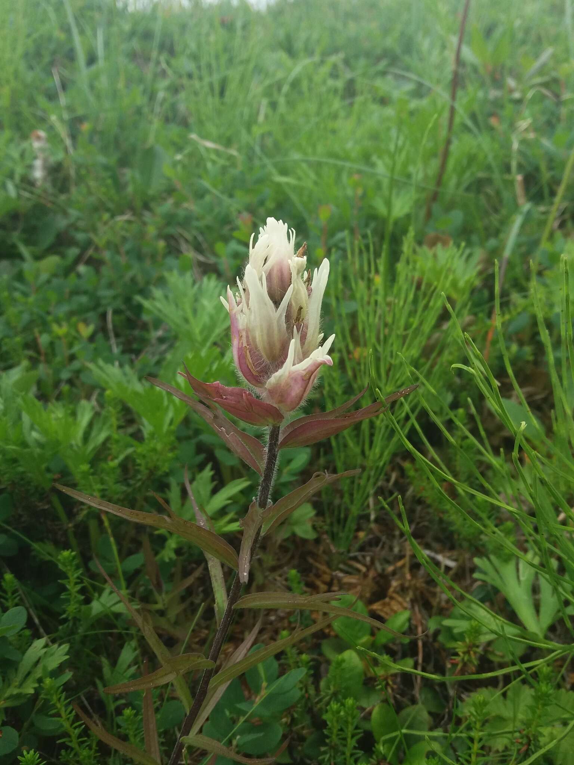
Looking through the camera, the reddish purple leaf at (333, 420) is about 20.0 cm away.
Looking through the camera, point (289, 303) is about 19.7 cm away.
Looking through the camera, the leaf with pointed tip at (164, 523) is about 19.4 cm away.
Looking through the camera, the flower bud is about 19.4 cm away.
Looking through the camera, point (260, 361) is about 20.1 cm away.
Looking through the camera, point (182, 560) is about 30.0 cm away.
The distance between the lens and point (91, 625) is 27.0 cm.
